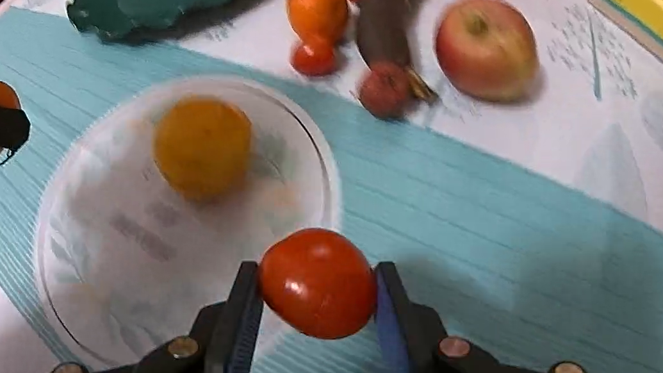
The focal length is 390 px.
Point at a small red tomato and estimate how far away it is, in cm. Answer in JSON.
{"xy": [316, 284], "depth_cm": 10.3}
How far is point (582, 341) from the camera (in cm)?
15.4
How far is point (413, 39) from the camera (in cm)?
27.6
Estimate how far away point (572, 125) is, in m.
0.223
